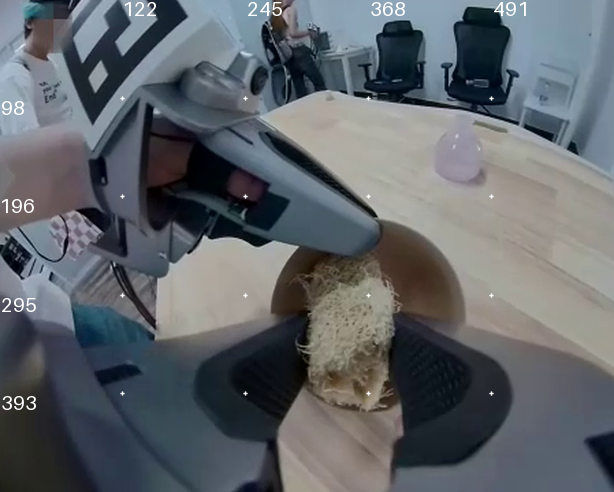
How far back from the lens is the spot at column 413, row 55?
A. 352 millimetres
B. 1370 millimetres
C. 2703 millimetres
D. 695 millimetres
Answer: B
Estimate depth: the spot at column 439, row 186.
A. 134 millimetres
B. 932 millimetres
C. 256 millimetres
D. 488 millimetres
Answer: C
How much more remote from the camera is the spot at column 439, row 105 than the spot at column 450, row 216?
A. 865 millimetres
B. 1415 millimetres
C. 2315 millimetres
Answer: B
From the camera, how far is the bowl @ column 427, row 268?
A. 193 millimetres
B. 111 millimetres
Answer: B
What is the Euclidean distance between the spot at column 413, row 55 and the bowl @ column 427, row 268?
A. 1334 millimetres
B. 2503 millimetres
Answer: B
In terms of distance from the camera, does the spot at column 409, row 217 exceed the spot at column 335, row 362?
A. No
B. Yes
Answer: B
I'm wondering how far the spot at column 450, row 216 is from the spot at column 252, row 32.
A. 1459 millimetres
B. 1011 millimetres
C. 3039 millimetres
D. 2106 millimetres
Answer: C
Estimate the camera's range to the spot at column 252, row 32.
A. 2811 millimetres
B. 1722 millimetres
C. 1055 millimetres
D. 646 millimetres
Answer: B
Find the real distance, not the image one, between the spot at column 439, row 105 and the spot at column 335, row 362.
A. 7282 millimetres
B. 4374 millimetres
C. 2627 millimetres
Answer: C
